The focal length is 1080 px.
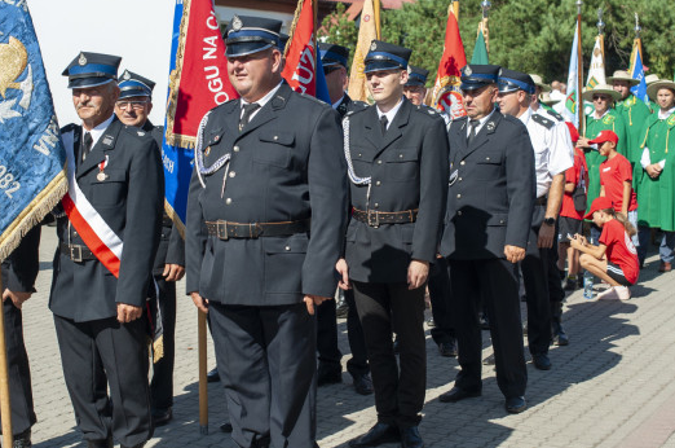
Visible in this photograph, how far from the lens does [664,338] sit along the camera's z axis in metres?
8.59

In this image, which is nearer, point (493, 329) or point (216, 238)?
point (216, 238)

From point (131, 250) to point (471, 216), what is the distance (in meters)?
2.51

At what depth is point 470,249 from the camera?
661 cm

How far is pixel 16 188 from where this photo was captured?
4.90 metres

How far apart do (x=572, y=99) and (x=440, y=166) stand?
7820 millimetres

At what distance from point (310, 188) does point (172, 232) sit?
133 cm

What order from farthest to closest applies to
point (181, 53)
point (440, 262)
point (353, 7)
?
1. point (353, 7)
2. point (440, 262)
3. point (181, 53)

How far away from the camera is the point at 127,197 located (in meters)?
4.96

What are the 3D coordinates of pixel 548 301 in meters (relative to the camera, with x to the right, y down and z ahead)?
(1.52, 0.55, 7.75)

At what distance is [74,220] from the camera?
4.93 meters

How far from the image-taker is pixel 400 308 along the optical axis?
5.70m

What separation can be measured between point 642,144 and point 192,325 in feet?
22.2

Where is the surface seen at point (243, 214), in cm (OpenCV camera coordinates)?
(-41, -4, 470)

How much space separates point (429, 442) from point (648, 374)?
221 cm

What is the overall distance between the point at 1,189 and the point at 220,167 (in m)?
1.02

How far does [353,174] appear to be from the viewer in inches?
232

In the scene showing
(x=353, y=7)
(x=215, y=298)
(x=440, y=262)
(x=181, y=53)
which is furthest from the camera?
(x=353, y=7)

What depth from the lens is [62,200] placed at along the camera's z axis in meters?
4.94

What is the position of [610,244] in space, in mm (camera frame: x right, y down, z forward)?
(2576, 189, 10197)

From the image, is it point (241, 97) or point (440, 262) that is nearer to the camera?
point (241, 97)

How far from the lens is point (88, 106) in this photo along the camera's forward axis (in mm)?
5022
